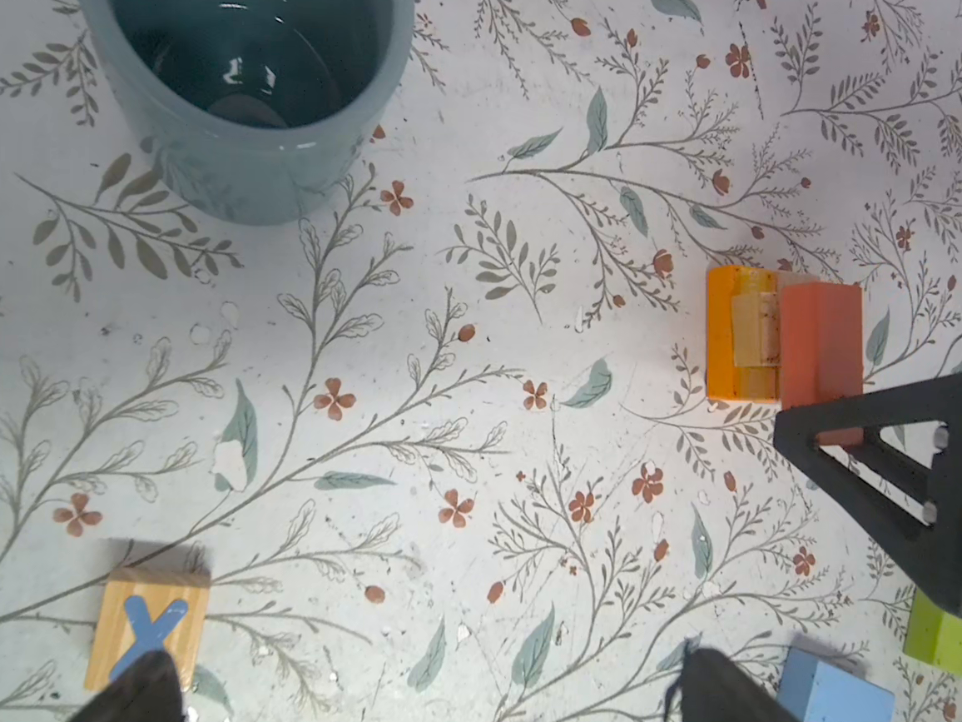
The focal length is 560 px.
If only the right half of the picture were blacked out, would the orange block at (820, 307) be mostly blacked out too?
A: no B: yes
B
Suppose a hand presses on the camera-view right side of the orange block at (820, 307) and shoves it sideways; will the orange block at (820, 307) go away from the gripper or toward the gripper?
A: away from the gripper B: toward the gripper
B
